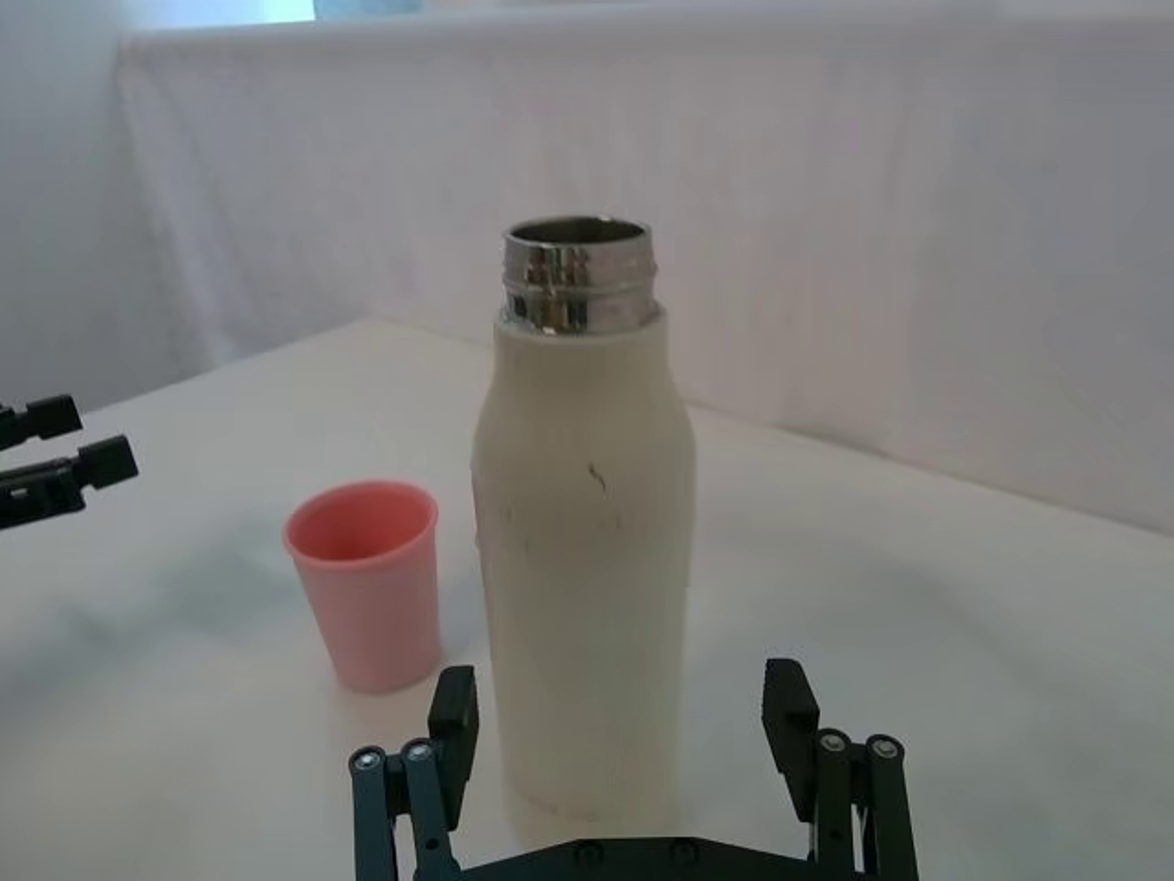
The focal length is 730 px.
Input: How much is the width of the cup lid? Report lengths in inches.
Output: 2.3 inches
Input: Estimate the physical length of the cup lid from the picture. Report lengths in inches.
Output: 3.9 inches
Input: Which one is more in the foreground, the thermos or the cup lid?
Output: the thermos
